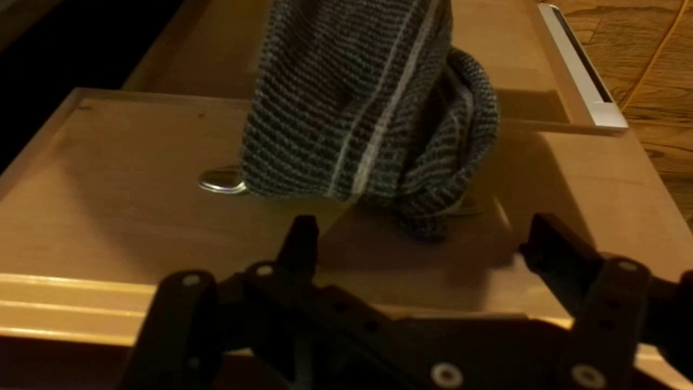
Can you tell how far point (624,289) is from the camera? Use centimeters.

10.0

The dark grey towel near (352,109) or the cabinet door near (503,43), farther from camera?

cabinet door

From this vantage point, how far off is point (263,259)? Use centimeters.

15.9

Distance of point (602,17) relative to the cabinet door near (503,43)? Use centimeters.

70.4

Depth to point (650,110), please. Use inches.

40.2

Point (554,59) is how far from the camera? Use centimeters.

35.0

